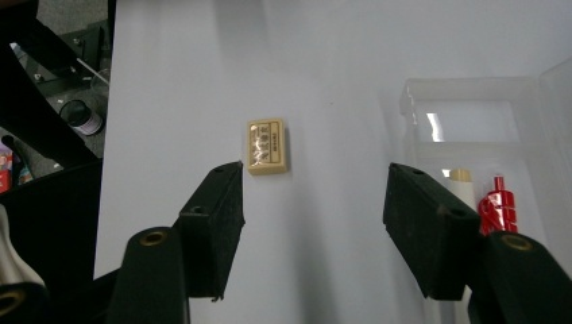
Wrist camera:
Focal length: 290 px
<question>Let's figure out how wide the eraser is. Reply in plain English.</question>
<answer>0.023 meters</answer>
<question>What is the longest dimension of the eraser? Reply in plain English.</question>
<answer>Somewhere around 0.034 meters.</answer>
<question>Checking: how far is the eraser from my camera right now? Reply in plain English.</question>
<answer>Roughly 0.176 meters.</answer>
